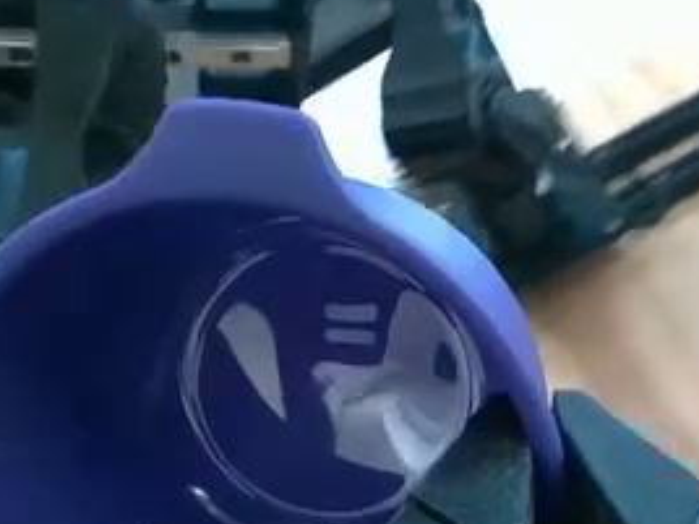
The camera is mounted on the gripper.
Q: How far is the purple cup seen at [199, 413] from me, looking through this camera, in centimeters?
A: Approximately 14.6 cm.
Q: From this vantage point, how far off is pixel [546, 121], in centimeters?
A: About 55.0 cm.
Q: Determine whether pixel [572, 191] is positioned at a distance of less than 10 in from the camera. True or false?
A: False.
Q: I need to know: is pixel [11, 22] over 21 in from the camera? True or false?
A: False.
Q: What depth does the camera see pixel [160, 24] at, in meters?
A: I'd say 0.258 m.
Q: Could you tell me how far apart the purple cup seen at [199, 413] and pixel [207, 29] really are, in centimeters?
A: That's roughly 15.0 cm.
